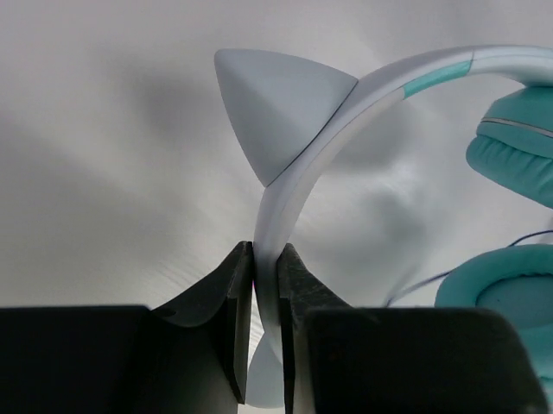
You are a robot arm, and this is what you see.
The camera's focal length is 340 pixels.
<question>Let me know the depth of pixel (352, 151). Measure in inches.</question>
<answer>The depth is 8.2 inches.</answer>
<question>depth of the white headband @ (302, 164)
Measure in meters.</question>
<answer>Approximately 0.109 meters.</answer>
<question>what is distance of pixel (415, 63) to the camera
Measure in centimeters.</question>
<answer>Roughly 10.4 centimeters.</answer>
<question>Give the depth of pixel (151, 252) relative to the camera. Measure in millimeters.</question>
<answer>That's 198 millimeters.</answer>
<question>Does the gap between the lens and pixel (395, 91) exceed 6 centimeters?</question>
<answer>Yes.</answer>
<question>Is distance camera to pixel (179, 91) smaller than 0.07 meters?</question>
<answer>No.</answer>
